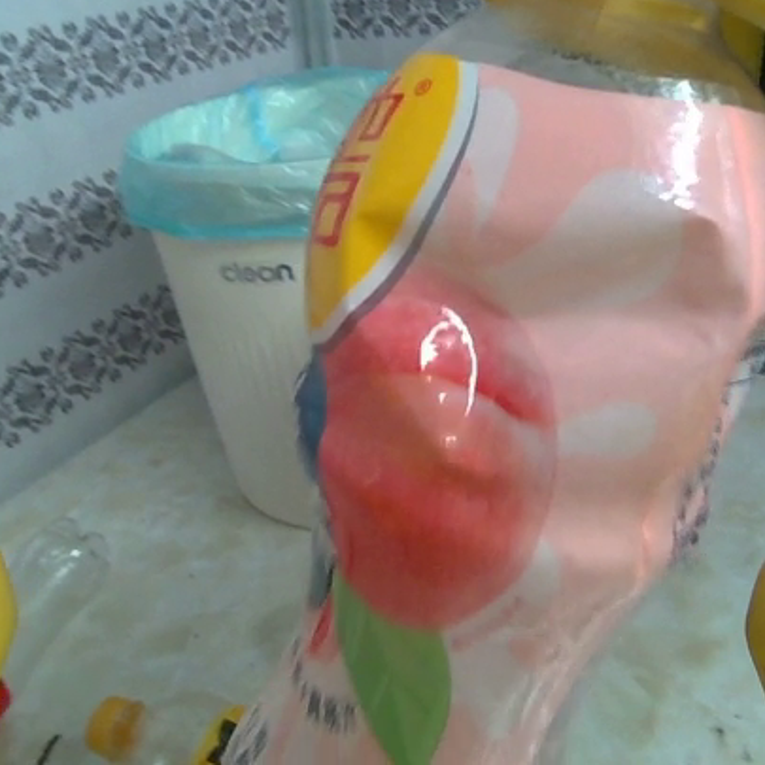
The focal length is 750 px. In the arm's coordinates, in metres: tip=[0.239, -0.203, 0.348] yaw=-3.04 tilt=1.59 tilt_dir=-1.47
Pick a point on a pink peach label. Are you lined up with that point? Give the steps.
Pink peach label: at (539, 390)
Where the gripper would land if lowered straight down: (380, 589)
Error right in the picture ≈ 0.020 m
Error up in the picture ≈ 0.002 m
Picture right, in the arm's axes = (cos(yaw), sin(yaw)) = (cos(-3.04), sin(-3.04)) = (-0.995, -0.101)
Picture up, in the arm's axes = (-sin(yaw), cos(yaw)) = (0.101, -0.995)
Move = error right · picture right + error up · picture up = 0.020 · (-0.995, -0.101) + 0.002 · (0.101, -0.995) = (-0.020, -0.004) m
Goal = tip + move = (0.239, -0.203) + (-0.020, -0.004) = (0.219, -0.207) m
Length of the move = √((-0.020)² + (-0.004)²) = 0.02040 m
Lined up (within 0.02 m)? 0.02040 ≥ 0.02, so no
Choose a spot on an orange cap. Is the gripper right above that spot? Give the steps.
Orange cap: at (114, 726)
Where the gripper would land if lowered straight down: (380, 589)
Error right in the picture ≈ -0.177 m
Error up in the picture ≈ 0.200 m, after correcting for the viewing angle (in raw pixels, the point is below the landing spot)
Picture right, in the arm's axes = (cos(yaw), sin(yaw)) = (cos(-3.04), sin(-3.04)) = (-0.995, -0.101)
Picture up, in the arm's axes = (-sin(yaw), cos(yaw)) = (0.101, -0.995)
Move = error right · picture right + error up · picture up = -0.177 · (-0.995, -0.101) + 0.200 · (0.101, -0.995) = (0.196, -0.181) m
Goal = tip + move = (0.239, -0.203) + (0.196, -0.181) = (0.435, -0.384) m
Length of the move = √(0.196² + (-0.181)²) = 0.267 m
Lined up (within 0.02 m)? 0.267 ≥ 0.02, so no
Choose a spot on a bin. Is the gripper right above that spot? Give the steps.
Bin: at (238, 333)
Where the gripper would land if lowered straight down: (380, 589)
Error right in the picture ≈ -0.109 m
Error up in the picture ≈ 0.373 m
Picture right, in the arm's axes = (cos(yaw), sin(yaw)) = (cos(-3.04), sin(-3.04)) = (-0.995, -0.101)
Picture up, in the arm's axes = (-sin(yaw), cos(yaw)) = (0.101, -0.995)
Move = error right · picture right + error up · picture up = -0.109 · (-0.995, -0.101) + 0.373 · (0.101, -0.995) = (0.146, -0.360) m
Goal = tip + move = (0.239, -0.203) + (0.146, -0.360) = (0.385, -0.563) m
Length of the move = √(0.146² + (-0.360)²) = 0.388 m
Lined up (within 0.02 m)? 0.388 ≥ 0.02, so no
